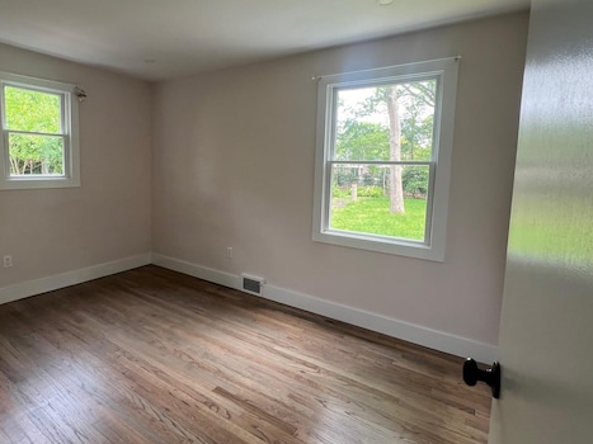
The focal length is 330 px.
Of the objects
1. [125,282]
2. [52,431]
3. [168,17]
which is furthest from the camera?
[125,282]

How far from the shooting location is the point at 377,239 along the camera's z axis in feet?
9.61

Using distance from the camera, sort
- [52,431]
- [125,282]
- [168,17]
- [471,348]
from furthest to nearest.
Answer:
[125,282] → [471,348] → [168,17] → [52,431]

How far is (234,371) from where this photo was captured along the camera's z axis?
2.30m

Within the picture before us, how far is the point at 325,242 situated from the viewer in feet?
10.3

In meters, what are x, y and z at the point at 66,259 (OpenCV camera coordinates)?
(-2.61, 0.41, 3.51)

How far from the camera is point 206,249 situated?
3.98m

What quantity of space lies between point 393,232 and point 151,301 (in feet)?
7.97

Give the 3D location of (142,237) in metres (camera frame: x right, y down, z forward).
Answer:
(-2.13, 0.20, 4.35)

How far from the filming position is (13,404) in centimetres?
181

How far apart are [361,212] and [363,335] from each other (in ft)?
3.40

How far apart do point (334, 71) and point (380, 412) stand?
2567 mm

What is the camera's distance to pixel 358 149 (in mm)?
2921

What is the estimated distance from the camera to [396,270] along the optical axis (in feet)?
9.39

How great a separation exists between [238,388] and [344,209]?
5.58 feet

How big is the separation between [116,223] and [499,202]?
13.2 ft

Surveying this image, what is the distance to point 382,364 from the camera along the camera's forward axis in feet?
8.26

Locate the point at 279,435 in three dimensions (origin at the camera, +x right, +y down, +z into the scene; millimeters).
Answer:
(-101, 1094, 1796)

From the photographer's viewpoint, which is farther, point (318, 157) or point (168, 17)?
point (318, 157)

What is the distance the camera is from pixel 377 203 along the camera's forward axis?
9.59 feet

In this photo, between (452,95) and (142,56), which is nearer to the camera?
(452,95)

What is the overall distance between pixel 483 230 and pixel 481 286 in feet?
1.34
